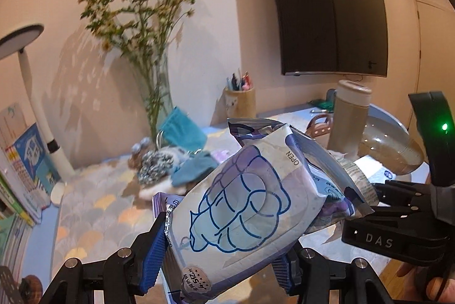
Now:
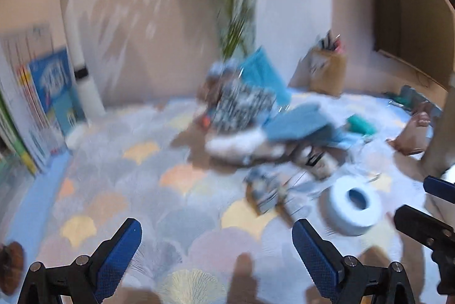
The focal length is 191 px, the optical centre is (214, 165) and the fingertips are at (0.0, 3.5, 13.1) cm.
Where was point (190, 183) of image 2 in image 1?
[136, 218]
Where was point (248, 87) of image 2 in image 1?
[156, 154]
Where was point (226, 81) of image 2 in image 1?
[144, 152]
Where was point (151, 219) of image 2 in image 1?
[116, 243]
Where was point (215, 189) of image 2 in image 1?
[150, 219]
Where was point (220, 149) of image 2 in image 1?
[146, 196]
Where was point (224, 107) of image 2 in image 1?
[144, 170]
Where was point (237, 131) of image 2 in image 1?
[154, 183]
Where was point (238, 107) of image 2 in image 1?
[152, 168]
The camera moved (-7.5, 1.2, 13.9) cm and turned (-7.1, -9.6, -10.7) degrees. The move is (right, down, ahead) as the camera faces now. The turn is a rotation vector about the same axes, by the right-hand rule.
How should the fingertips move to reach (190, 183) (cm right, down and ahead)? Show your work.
In image 1: (136, 218)
Lens distortion: too large to triangulate
Depth: about 21.5 cm
Right of the camera = (x - centre x) * depth / focal length = (190 - 214) * 21.5 / 191 = -2.7 cm
Down from the camera = (y - centre y) * depth / focal length = (183 - 165) * 21.5 / 191 = 2.0 cm
From the fingertips = (right, down, depth) - fingertips = (-2.7, 2.0, 21.5) - (0.0, 3.5, 13.1) = (-2.7, -1.5, 8.4) cm
Between the fingers? no
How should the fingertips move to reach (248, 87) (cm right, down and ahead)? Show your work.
In image 1: (156, 154)
Lens distortion: too large to triangulate
Depth: about 20.2 cm
Right of the camera: about 3.8 cm
Down from the camera: about -8.9 cm
From the fingertips = (right, down, depth) - fingertips = (3.8, -8.9, 20.2) - (0.0, 3.5, 13.1) = (3.8, -12.4, 7.1) cm
Between the fingers? no
